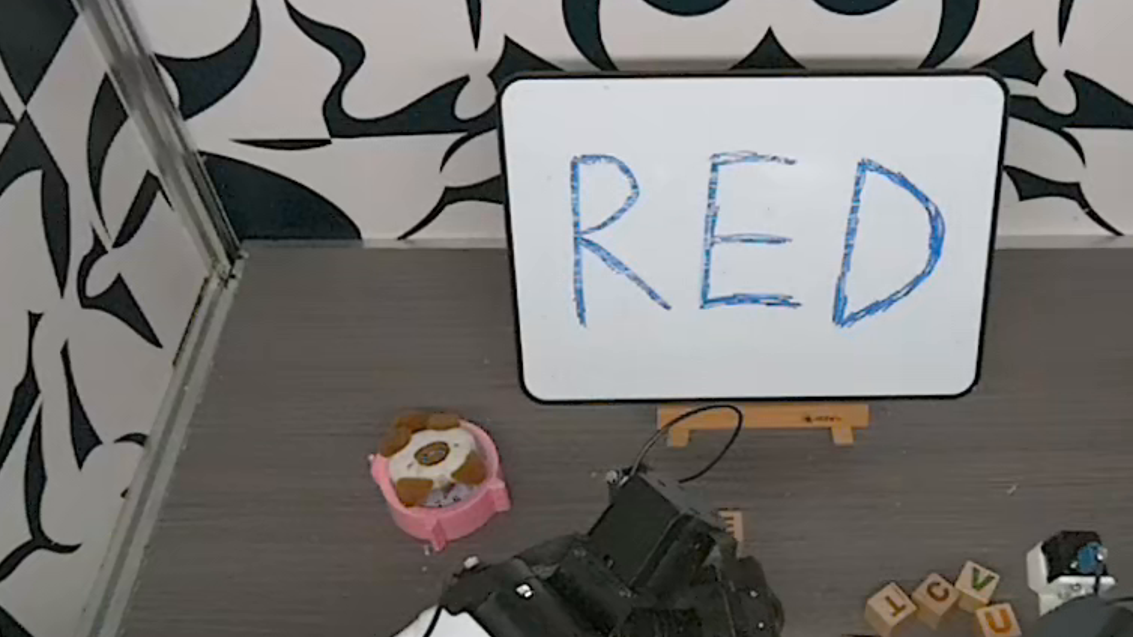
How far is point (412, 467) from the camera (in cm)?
96.3
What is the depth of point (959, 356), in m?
1.019
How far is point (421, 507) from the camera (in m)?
0.976
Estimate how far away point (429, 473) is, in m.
0.964
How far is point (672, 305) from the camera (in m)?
1.000
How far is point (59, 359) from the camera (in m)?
0.990
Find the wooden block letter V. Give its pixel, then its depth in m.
(975, 586), 0.948 m
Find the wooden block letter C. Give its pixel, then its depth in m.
(935, 597), 0.937 m
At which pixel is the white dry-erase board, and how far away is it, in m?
(670, 235), 0.971 m
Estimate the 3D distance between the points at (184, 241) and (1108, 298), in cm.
101.0
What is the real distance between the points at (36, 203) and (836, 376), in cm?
69.4
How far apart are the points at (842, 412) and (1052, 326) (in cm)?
31.7
